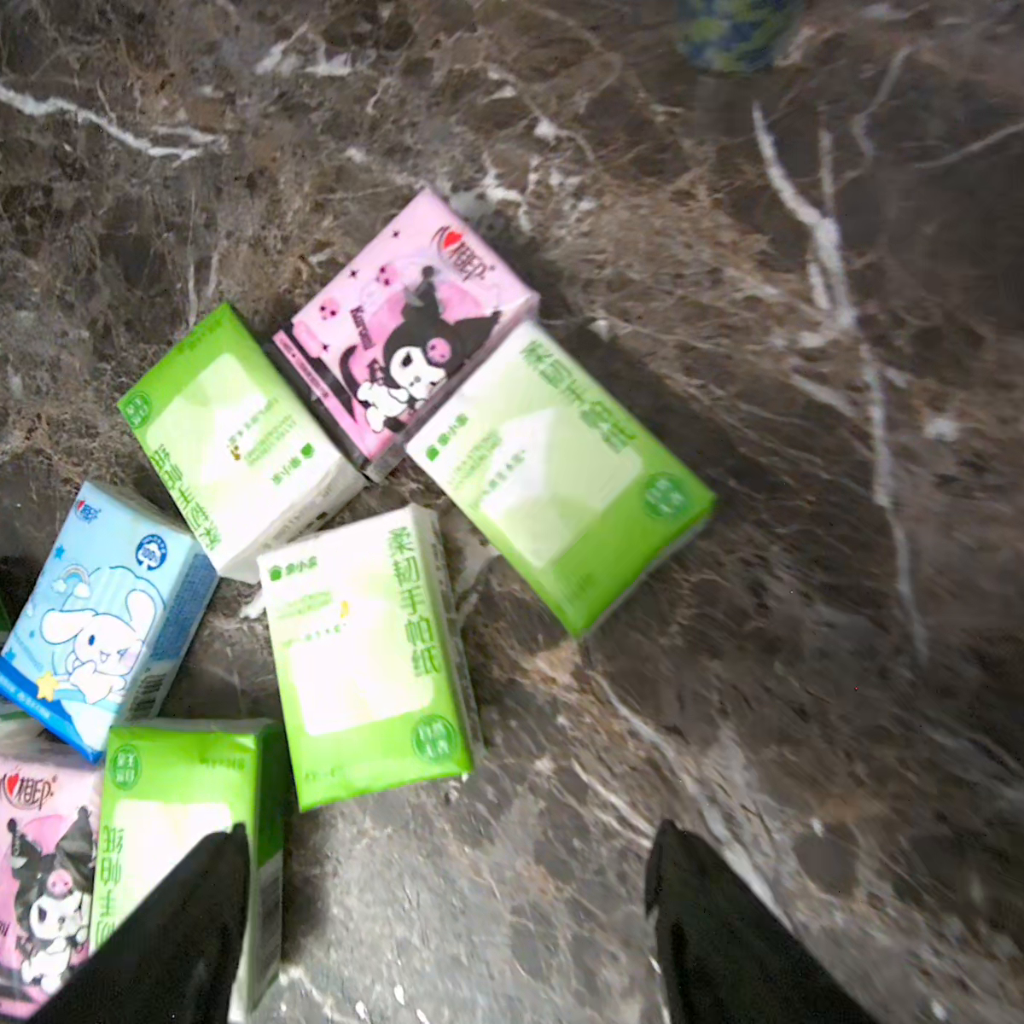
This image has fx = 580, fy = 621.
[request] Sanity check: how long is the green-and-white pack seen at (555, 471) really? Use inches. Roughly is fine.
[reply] roughly 3 in
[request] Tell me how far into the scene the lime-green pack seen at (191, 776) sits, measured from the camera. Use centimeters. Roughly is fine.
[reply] roughly 17 cm
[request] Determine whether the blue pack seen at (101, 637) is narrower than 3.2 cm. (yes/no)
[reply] no
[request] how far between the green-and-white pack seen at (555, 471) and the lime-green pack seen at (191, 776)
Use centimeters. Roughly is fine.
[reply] roughly 14 cm
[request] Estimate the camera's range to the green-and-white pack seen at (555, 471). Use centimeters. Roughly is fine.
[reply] roughly 16 cm
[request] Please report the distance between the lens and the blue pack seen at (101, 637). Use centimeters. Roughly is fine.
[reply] roughly 19 cm
